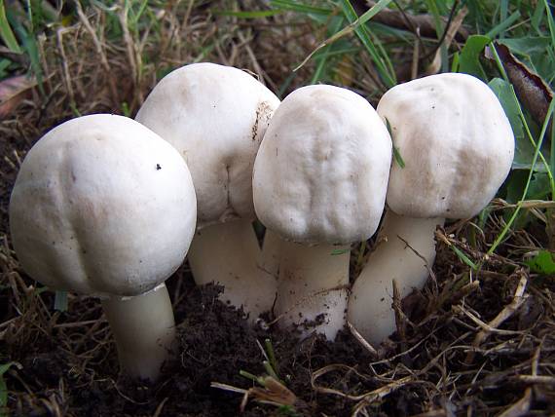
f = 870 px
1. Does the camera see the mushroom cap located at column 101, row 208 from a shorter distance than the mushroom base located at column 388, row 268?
Yes.
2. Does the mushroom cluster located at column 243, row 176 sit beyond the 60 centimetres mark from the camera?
No.
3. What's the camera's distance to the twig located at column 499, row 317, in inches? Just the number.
11.2
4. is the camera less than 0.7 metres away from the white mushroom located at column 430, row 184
Yes.
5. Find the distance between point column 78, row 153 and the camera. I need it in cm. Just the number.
25.9
